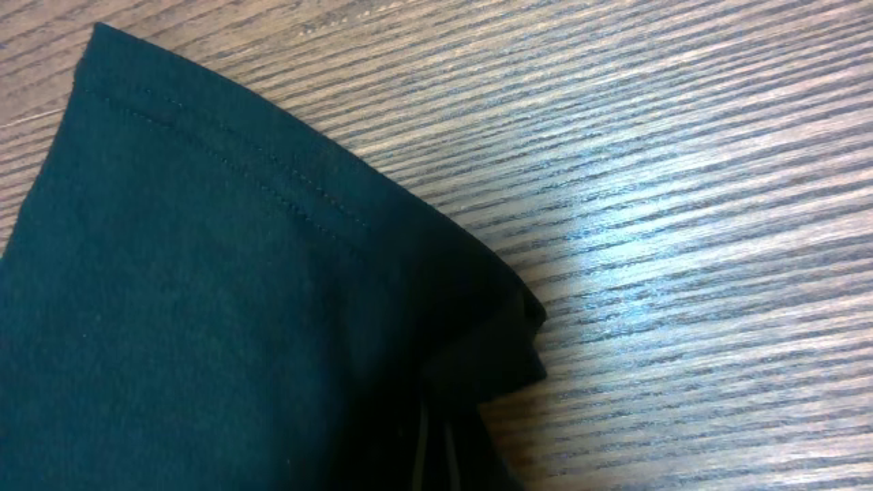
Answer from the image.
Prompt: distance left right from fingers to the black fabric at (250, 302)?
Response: Left by 0.045 meters.

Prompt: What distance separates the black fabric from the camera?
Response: 0.107 meters.

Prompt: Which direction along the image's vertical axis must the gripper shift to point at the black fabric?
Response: Up.

